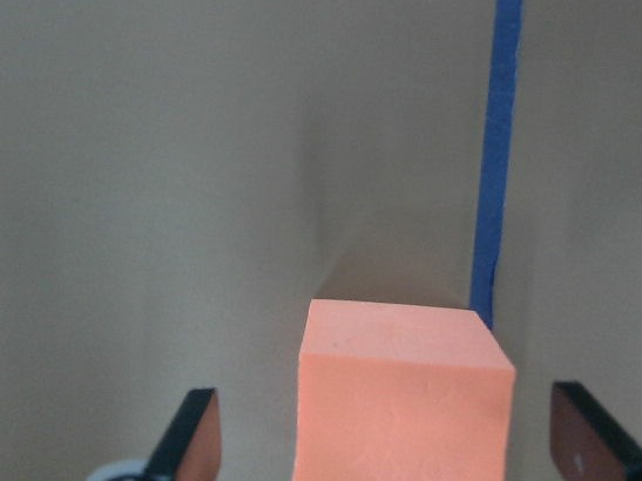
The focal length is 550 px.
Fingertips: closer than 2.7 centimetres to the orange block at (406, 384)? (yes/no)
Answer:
Yes.
